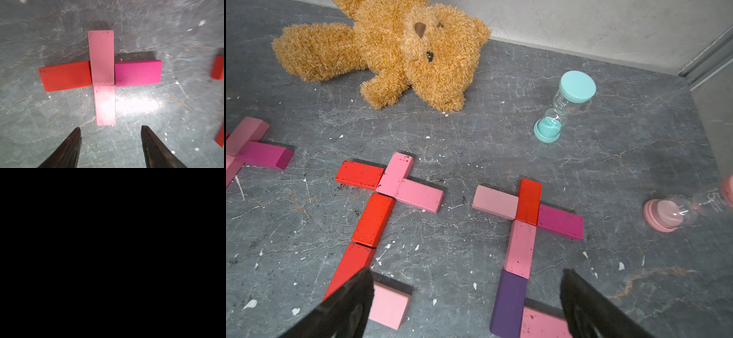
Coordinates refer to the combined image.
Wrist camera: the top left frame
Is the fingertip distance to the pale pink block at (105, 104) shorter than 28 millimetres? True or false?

False.

